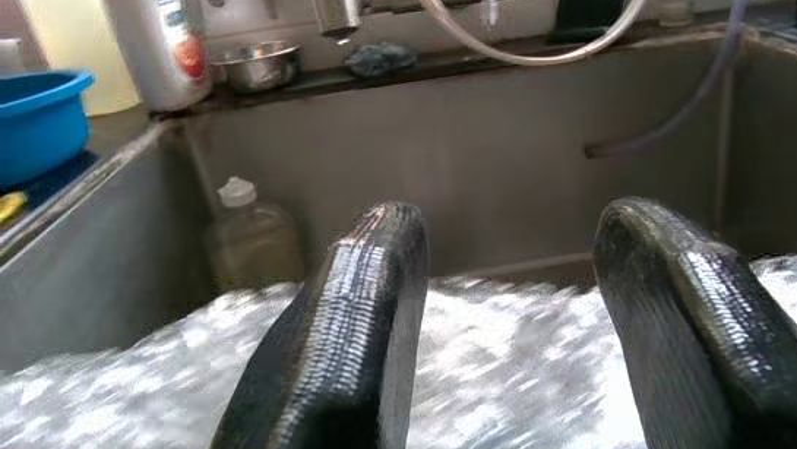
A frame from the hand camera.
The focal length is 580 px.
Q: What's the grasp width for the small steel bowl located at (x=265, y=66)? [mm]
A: Something like 67 millimetres.
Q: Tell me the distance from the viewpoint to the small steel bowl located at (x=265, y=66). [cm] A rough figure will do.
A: Roughly 53 centimetres.
